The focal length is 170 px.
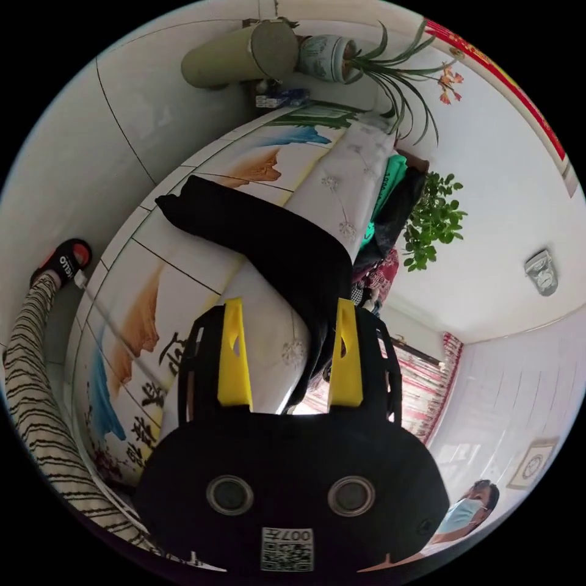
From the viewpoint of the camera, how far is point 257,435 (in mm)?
44

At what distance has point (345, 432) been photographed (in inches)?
1.76

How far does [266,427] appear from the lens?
46 mm

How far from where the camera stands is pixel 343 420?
0.048 m

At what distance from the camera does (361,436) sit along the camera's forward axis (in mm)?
43
